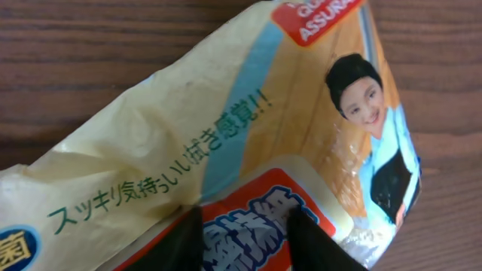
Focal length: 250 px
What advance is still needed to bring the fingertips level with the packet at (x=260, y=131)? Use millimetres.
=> The packet at (x=260, y=131): 7 millimetres.
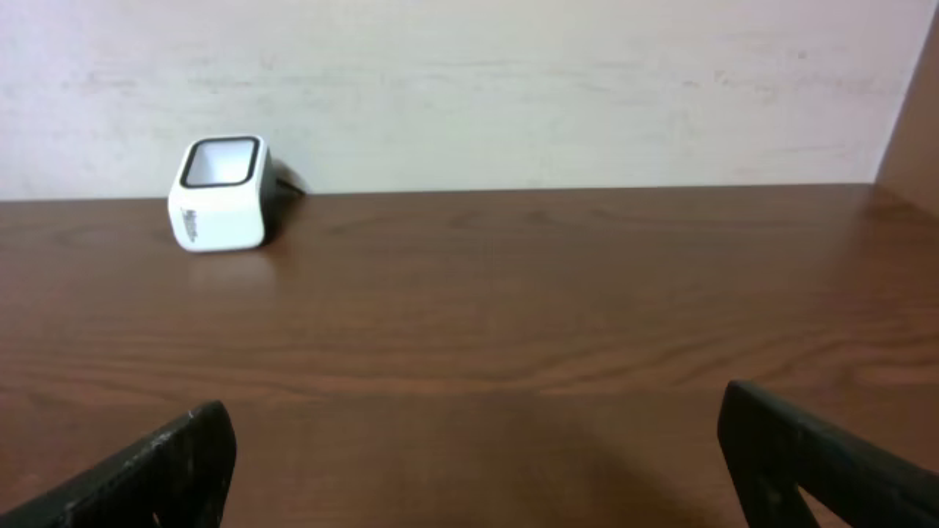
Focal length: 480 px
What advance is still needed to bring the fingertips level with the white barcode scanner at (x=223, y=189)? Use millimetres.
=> The white barcode scanner at (x=223, y=189): 377 millimetres.
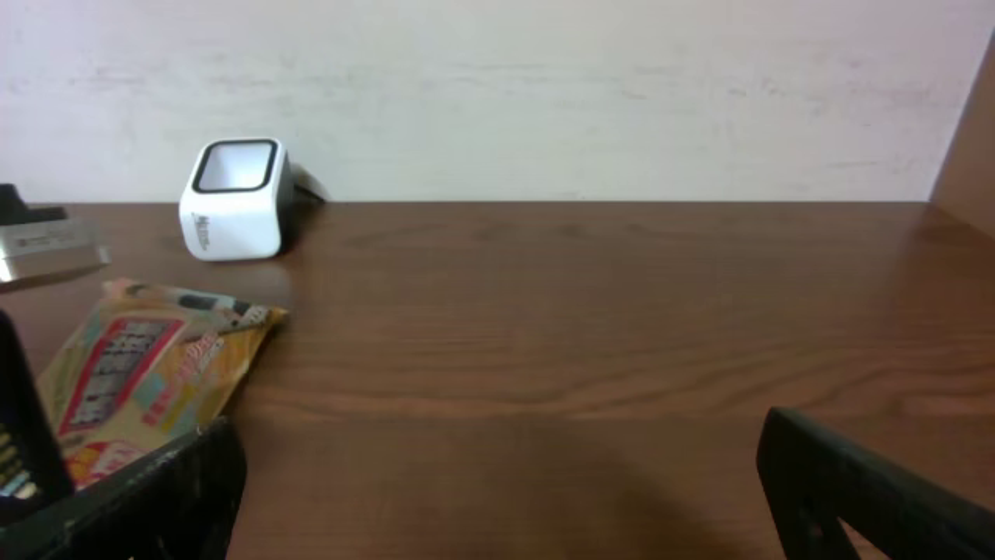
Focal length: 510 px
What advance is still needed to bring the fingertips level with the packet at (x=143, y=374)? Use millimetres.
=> The packet at (x=143, y=374): 186 millimetres.
